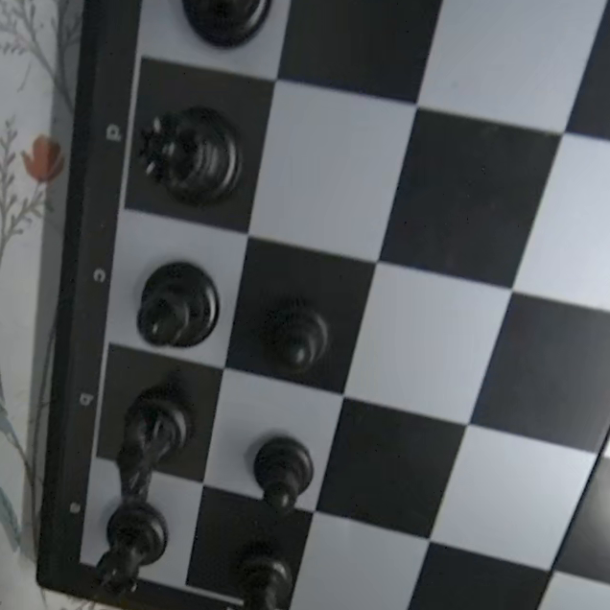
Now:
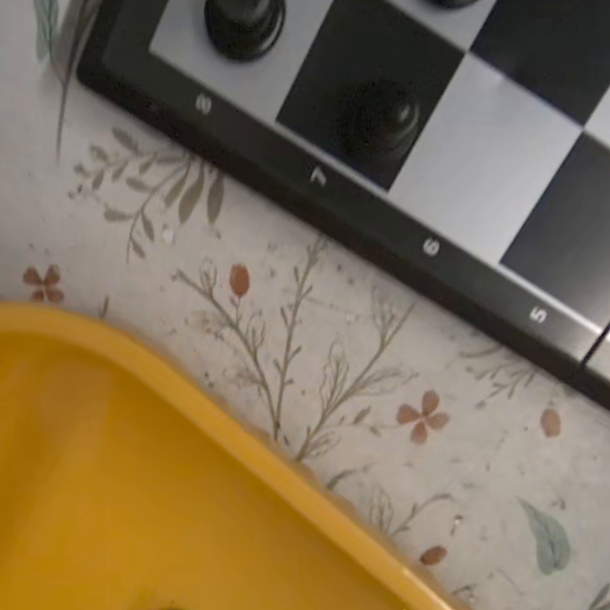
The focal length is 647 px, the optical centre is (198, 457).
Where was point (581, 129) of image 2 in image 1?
[428, 540]
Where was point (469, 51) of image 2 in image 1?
[316, 511]
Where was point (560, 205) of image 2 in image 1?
[433, 593]
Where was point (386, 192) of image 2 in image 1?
out of view
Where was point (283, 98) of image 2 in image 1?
[186, 570]
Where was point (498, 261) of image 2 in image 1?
out of view
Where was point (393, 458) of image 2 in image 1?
out of view
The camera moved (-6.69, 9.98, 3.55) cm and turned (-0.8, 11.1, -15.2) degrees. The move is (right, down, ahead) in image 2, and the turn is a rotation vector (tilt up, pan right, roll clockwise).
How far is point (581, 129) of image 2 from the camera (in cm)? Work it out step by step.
In image 1: (428, 540)
Lens distortion: small, but non-square pixels can throw off triangulation
Estimated depth ≈ 14.8 cm
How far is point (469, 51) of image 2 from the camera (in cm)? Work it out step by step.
In image 1: (316, 511)
Lens distortion: small, but non-square pixels can throw off triangulation
Estimated depth ≈ 14.4 cm
